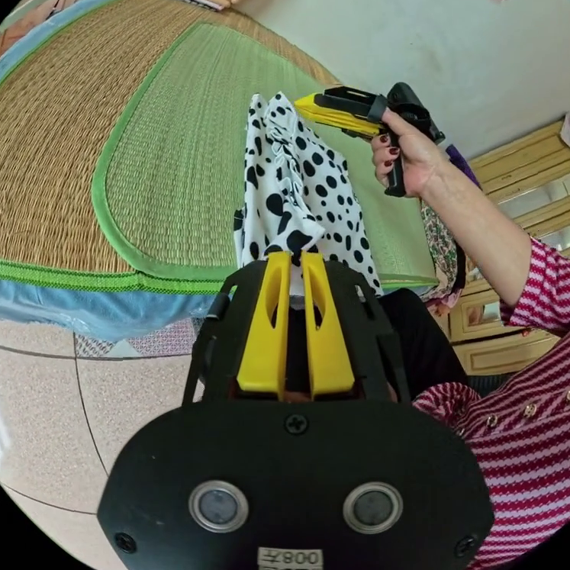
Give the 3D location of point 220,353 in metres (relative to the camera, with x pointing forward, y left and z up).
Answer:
(0.074, 0.023, -0.025)

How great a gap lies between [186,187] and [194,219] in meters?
0.051

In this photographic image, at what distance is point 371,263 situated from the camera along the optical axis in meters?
0.471

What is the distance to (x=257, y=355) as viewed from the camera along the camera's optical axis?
0.240ft

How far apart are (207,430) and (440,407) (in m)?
0.434

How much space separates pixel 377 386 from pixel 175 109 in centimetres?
43.8

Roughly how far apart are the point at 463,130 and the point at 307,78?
5.065 ft

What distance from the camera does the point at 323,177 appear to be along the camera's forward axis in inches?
16.63

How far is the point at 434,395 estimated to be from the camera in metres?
0.322

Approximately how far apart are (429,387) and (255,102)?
0.698 meters

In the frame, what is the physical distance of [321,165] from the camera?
423 millimetres

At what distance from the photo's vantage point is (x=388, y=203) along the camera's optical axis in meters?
0.714

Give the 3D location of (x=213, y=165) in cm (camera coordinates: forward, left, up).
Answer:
(28.8, 11.4, 18.1)

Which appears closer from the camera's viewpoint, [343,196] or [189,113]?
[189,113]

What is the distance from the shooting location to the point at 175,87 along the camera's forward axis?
0.843ft

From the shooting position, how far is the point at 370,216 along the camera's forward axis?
566 millimetres

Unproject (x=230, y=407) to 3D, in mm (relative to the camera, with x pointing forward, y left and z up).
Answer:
(55, 16, -35)

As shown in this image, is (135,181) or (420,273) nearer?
(135,181)

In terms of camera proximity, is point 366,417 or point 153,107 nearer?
point 366,417

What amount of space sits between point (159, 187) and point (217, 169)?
9.9 centimetres

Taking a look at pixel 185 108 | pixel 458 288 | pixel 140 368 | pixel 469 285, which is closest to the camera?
pixel 185 108

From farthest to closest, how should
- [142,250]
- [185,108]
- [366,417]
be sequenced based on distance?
[185,108]
[142,250]
[366,417]

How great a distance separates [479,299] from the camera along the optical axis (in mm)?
1438
